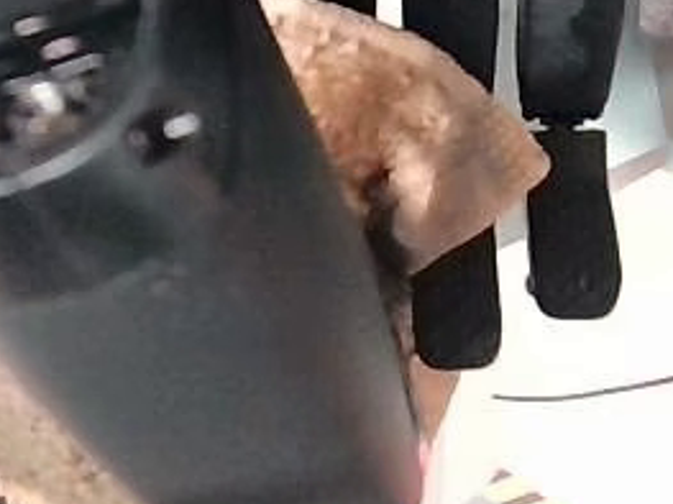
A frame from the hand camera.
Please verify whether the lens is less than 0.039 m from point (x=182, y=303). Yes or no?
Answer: No.
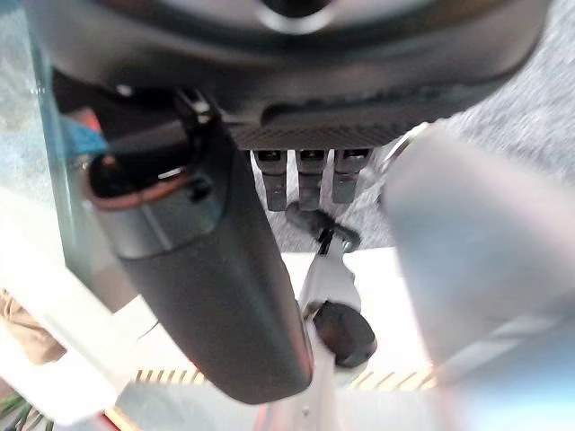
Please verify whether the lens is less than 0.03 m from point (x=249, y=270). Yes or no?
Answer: No.
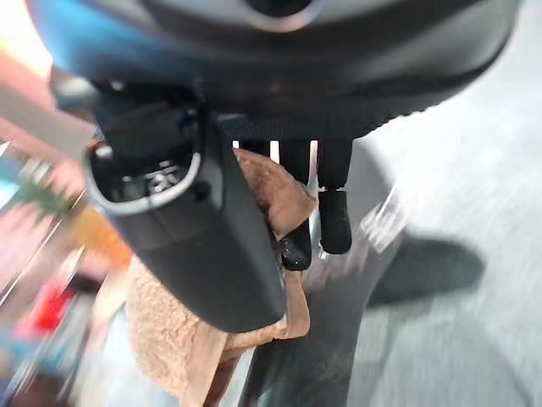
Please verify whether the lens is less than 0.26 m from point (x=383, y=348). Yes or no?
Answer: Yes.
